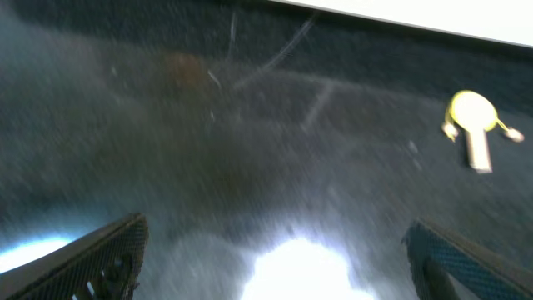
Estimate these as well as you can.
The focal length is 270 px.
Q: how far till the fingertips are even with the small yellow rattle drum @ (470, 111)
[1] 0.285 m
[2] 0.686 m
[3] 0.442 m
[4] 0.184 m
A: [1] 0.285 m
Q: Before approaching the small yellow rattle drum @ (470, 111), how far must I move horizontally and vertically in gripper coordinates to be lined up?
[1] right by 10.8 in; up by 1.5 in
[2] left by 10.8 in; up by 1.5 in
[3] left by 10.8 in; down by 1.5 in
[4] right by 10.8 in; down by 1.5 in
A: [4] right by 10.8 in; down by 1.5 in
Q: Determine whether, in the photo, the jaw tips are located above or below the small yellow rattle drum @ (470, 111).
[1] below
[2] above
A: [1] below
